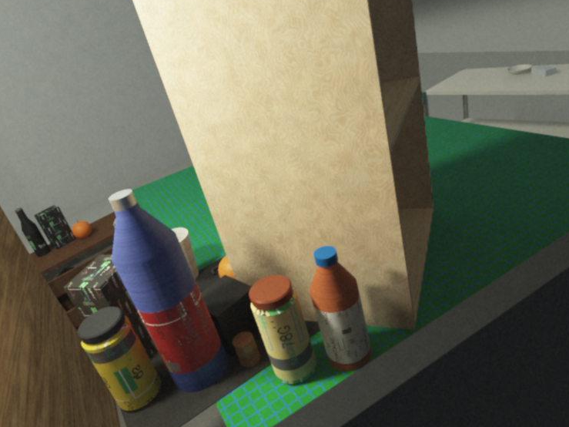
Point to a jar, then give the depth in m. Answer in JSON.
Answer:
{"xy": [119, 358], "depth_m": 0.588}

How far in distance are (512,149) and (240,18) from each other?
2.812 ft

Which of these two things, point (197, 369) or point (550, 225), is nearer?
point (197, 369)

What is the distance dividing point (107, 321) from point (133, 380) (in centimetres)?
9.5

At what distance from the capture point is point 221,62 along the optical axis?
0.528m

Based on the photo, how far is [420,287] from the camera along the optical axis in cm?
70.5

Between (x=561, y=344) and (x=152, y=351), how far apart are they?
63.3 cm

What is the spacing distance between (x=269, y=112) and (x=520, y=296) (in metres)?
0.382

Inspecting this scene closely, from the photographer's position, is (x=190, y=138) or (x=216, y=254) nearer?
(x=190, y=138)

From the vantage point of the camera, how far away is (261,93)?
1.741ft

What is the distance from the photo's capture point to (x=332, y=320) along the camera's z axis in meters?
0.562

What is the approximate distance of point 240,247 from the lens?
68.1 cm

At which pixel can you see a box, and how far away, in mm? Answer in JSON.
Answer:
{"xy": [230, 310], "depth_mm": 663}

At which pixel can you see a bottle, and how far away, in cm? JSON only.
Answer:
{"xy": [166, 295], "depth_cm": 56.0}

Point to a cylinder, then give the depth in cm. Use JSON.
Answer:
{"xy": [246, 349], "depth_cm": 63.8}

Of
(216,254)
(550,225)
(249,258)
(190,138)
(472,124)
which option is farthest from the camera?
(472,124)

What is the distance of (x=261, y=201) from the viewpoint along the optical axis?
618mm

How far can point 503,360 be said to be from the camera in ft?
0.796

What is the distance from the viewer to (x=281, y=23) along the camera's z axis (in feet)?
1.567

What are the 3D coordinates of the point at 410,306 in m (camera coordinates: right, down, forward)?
(0.181, 0.134, 0.619)

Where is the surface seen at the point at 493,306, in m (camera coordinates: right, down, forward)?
(0.113, 0.050, 0.233)
